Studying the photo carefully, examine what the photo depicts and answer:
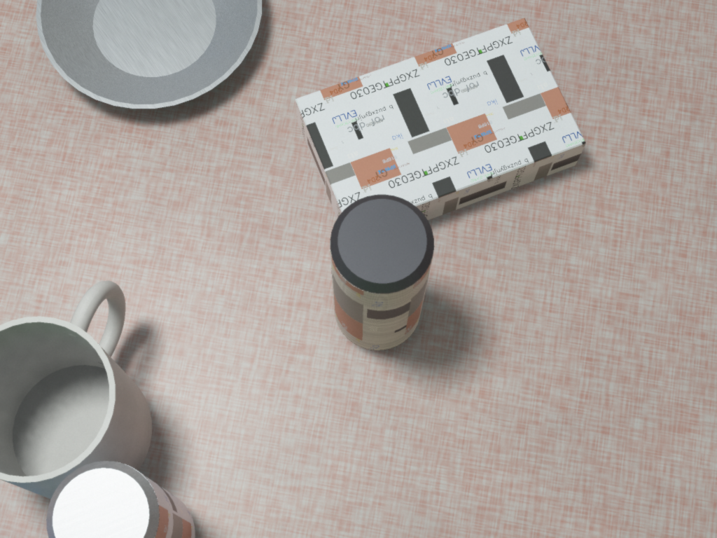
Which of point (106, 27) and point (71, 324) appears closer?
point (71, 324)

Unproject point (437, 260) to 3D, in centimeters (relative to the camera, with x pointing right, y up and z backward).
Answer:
(4.9, 0.5, -70.5)

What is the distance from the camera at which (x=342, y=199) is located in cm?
67.8

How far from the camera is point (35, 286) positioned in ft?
2.295

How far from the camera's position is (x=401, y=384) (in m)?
0.682

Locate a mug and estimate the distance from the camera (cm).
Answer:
[67, 396], 67.5 cm

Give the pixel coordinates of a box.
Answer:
[443, 125]

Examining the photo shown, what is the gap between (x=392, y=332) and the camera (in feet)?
2.116

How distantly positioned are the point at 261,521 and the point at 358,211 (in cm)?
20.4

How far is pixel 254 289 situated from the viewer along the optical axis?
2.295 ft

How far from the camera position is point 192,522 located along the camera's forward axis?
0.649 meters

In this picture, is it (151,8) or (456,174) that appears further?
(151,8)

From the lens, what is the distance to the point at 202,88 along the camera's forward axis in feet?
2.343

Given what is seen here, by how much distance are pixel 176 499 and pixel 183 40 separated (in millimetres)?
306

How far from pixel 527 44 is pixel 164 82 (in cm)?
23.4

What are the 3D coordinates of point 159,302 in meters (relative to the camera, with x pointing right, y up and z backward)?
(-0.123, -0.021, -0.697)

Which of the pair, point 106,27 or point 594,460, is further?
point 106,27

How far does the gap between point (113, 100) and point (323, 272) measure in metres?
0.172

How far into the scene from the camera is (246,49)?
722 mm
